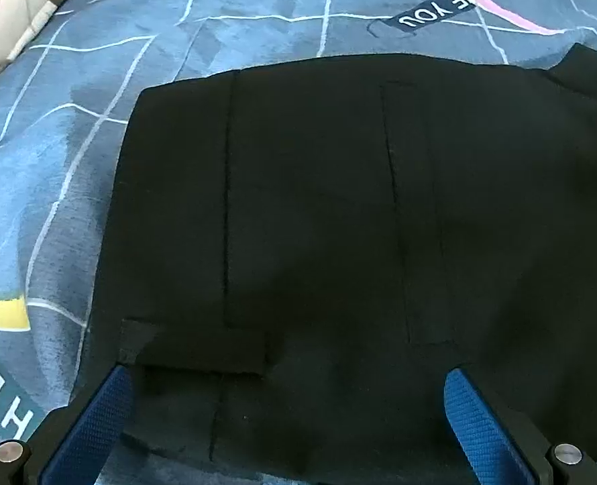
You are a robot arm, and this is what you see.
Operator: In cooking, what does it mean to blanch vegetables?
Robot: Boil briefly, then cool quickly
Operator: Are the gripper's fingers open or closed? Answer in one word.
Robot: Open
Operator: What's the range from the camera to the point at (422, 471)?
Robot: about 111 millimeters
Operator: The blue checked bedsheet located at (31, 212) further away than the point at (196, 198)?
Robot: yes
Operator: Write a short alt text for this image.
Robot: Gripper fingers over a black garment spread on blue patterned bedding.
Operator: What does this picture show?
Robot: A black piece of clothing or fabric with visible seams lies on blue patterned bedding with white lines, with two blue-padded gripper fingers at the bottom of the view.
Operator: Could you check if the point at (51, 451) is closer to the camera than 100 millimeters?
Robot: yes
